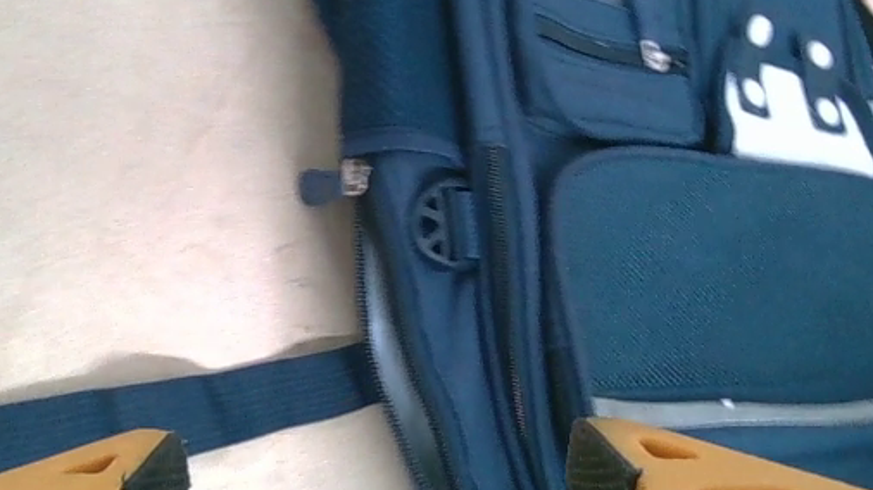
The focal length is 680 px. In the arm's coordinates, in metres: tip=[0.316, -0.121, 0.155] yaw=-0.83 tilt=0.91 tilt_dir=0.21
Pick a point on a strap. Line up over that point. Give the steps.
Strap: at (114, 411)
Where the gripper would land: (130, 434)
Gap right in the image ≈ -0.007 m
Gap up in the image ≈ 0.007 m
Image right, in the arm's axes = (cos(yaw), sin(yaw)) = (cos(-0.83), sin(-0.83)) = (0.675, -0.738)
Image up, in the arm's axes = (-sin(yaw), cos(yaw)) = (0.738, 0.675)
Move = gap right · image right + gap up · image up = -0.007 · (0.675, -0.738) + 0.007 · (0.738, 0.675) = (0.000, 0.010) m
Goal = tip + move = (0.316, -0.121) + (0.000, 0.010) = (0.316, -0.111) m
Distance to move = √(0.000² + 0.010²) = 0.010 m
Lined up already (within 0.02 m)? 0.010 < 0.02, so yes
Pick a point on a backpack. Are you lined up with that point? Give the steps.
Backpack: at (649, 264)
Where the gripper would land: (130, 434)
Gap right in the image ≈ 0.163 m
Gap up in the image ≈ 0.058 m
Image right, in the arm's axes = (cos(yaw), sin(yaw)) = (cos(-0.83), sin(-0.83)) = (0.675, -0.738)
Image up, in the arm's axes = (-sin(yaw), cos(yaw)) = (0.738, 0.675)
Move = gap right · image right + gap up · image up = 0.163 · (0.675, -0.738) + 0.058 · (0.738, 0.675) = (0.153, -0.081) m
Goal = tip + move = (0.316, -0.121) + (0.153, -0.081) = (0.469, -0.202) m
Distance to move = √(0.153² + (-0.081)²) = 0.173 m
Lined up (within 0.02 m)? 0.173 ≥ 0.02, so no
